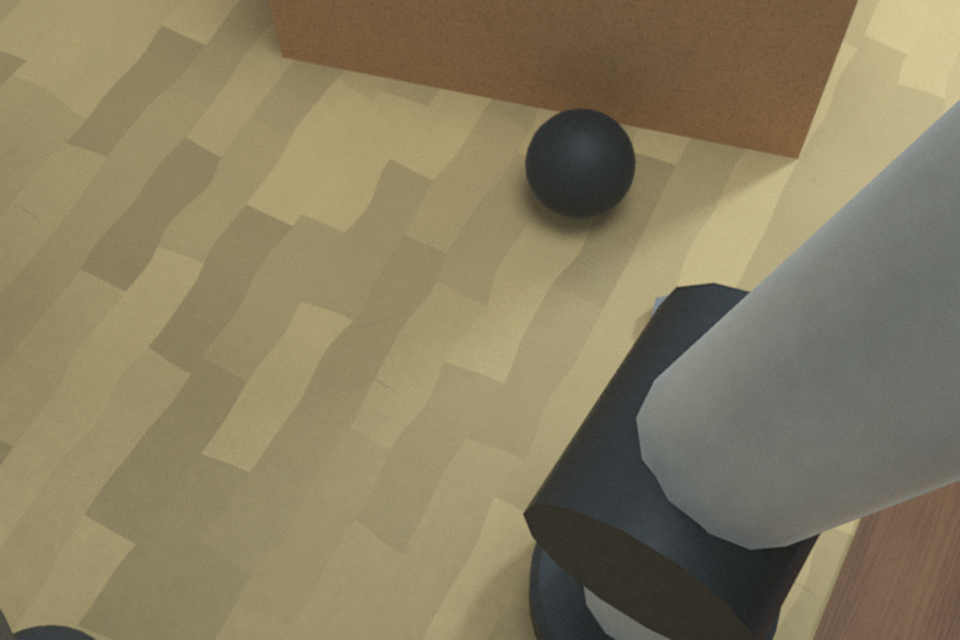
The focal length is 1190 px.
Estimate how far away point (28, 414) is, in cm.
59.5
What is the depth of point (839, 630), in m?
1.150
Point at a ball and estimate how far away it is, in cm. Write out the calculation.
Pixel: (580, 164)
Opposite edges: (541, 203), (619, 124)
Size in pixels = √((619 - 541)² + (203 - 124)²) = 111 px
True size ≈ 5.6 cm
Distance = focal length · true size / size in pixels = 1190 · 5.6 / 111 = 60.0 cm
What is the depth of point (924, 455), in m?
0.242
